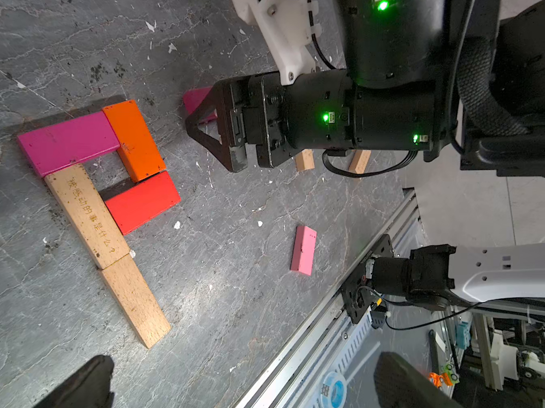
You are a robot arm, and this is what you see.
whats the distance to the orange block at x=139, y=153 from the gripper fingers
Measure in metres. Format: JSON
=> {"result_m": 0.20}
